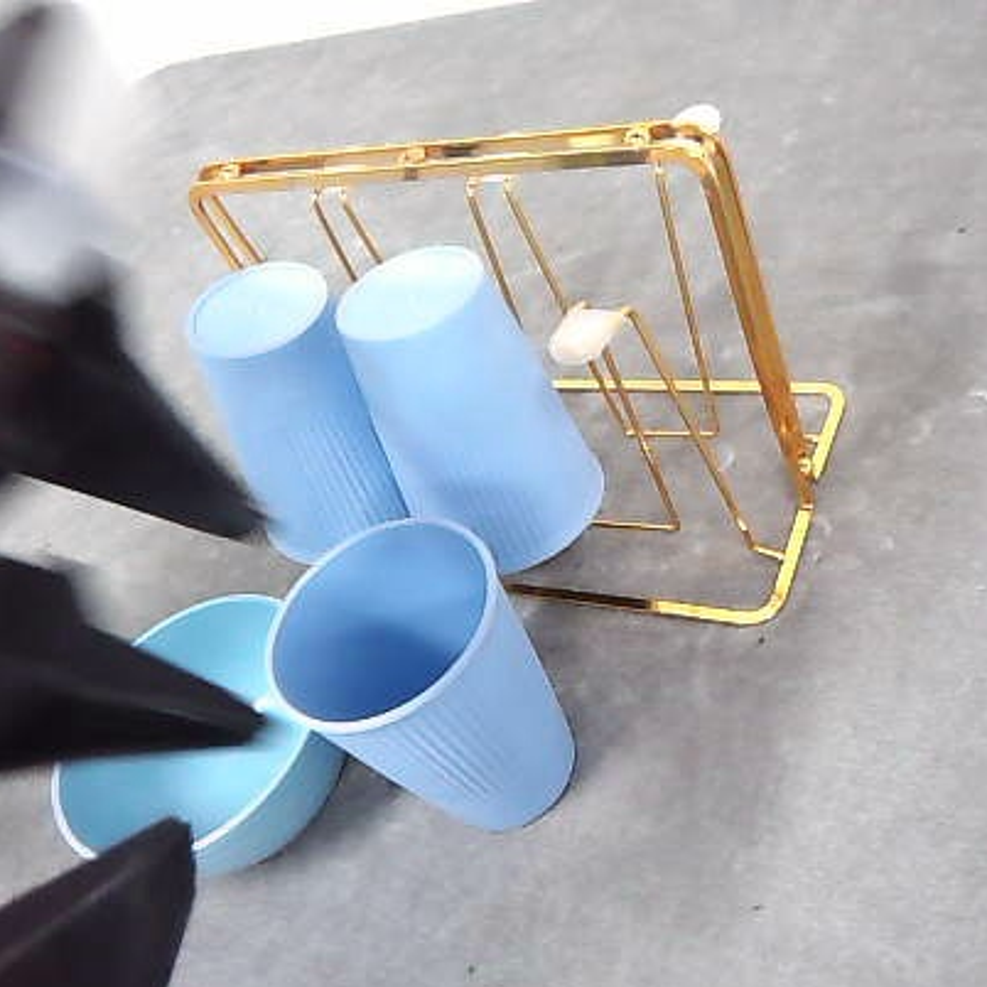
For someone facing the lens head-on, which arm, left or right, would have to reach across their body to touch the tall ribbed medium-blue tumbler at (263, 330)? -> left
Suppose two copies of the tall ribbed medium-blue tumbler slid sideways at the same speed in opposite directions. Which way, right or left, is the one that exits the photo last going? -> right
